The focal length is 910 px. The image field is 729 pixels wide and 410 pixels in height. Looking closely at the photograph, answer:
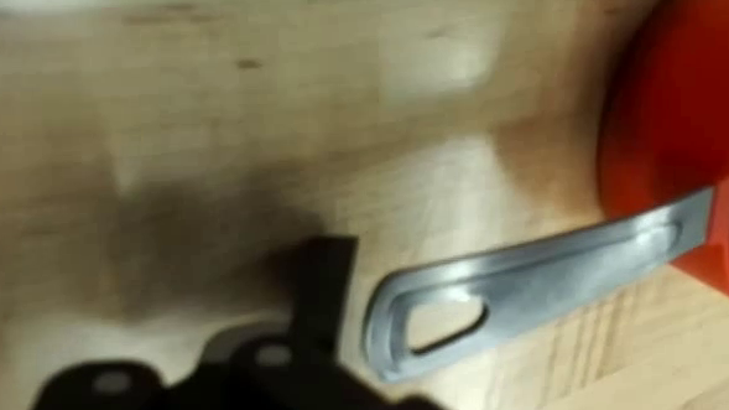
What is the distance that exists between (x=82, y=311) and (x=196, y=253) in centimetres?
1.8

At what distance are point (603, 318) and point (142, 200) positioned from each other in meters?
0.13

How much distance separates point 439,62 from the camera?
15.6 centimetres

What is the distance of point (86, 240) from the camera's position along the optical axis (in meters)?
0.13

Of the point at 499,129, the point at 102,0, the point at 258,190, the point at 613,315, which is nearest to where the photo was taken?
the point at 102,0

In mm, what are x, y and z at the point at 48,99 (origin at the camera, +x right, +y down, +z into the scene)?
(-40, -13, 119)

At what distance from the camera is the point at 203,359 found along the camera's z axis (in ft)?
0.44

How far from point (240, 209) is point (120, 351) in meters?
0.03

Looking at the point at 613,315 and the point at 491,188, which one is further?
the point at 613,315

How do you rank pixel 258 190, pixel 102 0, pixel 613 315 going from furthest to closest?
1. pixel 613 315
2. pixel 258 190
3. pixel 102 0

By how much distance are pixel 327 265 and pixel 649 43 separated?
0.09 meters

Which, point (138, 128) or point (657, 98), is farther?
point (657, 98)

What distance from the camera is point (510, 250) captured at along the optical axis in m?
0.14

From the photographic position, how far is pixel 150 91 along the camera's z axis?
126 mm

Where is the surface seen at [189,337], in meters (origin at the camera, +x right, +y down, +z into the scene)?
(-0.027, 0.021, 0.145)

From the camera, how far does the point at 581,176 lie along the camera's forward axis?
19.3cm

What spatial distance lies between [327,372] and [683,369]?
180 millimetres

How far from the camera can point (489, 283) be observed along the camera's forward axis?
5.44 inches

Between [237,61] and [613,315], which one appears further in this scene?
[613,315]

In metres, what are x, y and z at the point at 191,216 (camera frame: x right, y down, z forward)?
(-0.025, 0.002, 0.136)

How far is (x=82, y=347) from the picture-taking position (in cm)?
13.4

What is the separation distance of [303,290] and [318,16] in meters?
0.04

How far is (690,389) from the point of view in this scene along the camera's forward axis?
10.59 inches
